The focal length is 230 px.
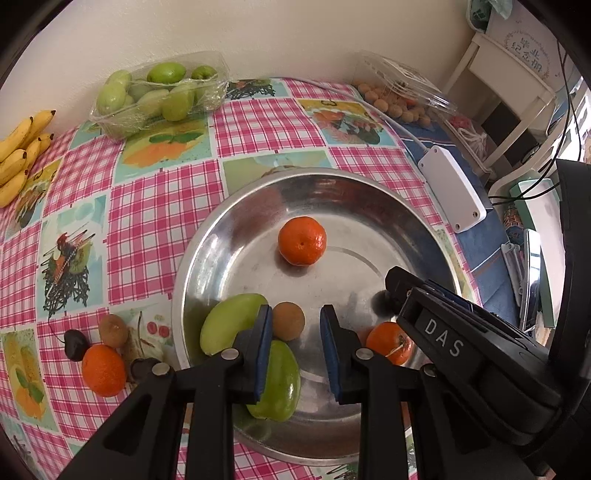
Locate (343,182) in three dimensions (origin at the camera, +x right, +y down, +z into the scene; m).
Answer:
(0.044, -0.064, 0.194)

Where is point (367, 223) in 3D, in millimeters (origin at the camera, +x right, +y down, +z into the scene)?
(70, -30, 210)

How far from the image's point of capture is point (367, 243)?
206 millimetres

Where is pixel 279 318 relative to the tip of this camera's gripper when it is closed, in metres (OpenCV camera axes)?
(-0.010, 0.008, 0.016)

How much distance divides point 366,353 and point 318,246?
99 mm

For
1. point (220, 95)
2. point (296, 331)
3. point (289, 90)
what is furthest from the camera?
point (289, 90)

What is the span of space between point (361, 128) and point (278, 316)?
27.4cm

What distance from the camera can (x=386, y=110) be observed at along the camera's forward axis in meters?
0.312

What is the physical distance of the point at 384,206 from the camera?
0.200m

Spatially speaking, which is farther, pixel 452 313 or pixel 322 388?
pixel 322 388

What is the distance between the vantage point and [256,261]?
0.590 ft

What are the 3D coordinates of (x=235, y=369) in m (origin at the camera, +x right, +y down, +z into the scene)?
(-0.021, 0.040, 0.070)

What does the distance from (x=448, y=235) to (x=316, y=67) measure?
0.351 meters

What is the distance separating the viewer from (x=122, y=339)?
123mm

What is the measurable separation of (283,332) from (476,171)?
505 millimetres

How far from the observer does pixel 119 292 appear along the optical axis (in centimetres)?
14.7

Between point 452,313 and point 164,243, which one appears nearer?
point 452,313

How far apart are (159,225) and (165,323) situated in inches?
3.38

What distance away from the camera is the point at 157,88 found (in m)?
0.177

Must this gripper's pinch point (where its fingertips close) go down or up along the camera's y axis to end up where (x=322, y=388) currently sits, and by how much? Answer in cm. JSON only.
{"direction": "down", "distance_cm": 6.9}

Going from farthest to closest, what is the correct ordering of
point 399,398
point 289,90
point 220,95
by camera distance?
point 289,90
point 220,95
point 399,398

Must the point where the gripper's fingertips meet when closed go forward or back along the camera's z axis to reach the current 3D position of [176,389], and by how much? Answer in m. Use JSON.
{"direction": "back", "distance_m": 0.071}

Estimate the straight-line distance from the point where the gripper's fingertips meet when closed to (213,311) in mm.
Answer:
51

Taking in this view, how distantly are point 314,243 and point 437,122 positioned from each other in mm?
470

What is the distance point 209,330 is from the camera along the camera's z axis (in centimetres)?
12.6

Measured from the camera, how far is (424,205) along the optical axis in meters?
0.247
